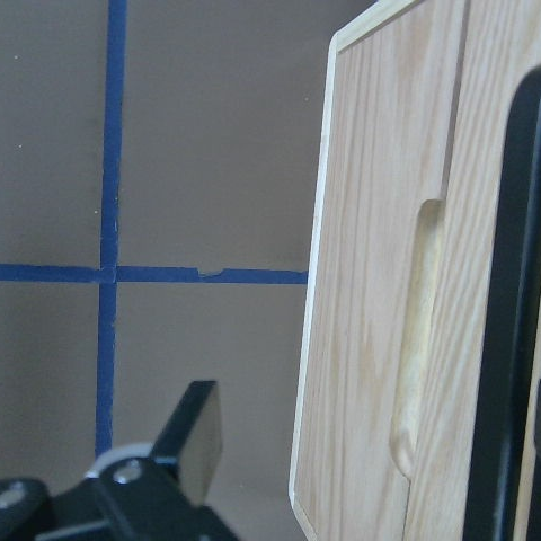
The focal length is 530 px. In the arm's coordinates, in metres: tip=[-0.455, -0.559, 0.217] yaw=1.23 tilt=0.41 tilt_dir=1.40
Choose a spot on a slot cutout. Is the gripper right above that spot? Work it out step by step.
Slot cutout: at (419, 337)
Where the gripper would land: (240, 288)
Gap right in the image ≈ 0.050 m
Gap up in the image ≈ -0.003 m
Image right, in the arm's axes = (cos(yaw), sin(yaw)) = (cos(1.23), sin(1.23)) = (0.334, 0.942)
Image up, in the arm's axes = (-sin(yaw), cos(yaw)) = (-0.942, 0.334)
Move = gap right * image right + gap up * image up = 0.050 * (0.334, 0.942) + (-0.003) * (-0.942, 0.334) = (0.020, 0.046) m
New position = tip + move = (-0.455, -0.559) + (0.020, 0.046) = (-0.435, -0.513) m
Length of the move = sqrt(0.020^2 + 0.046^2) = 0.050 m
Lined up (within 0.02 m)? 0.050 >= 0.02, so no
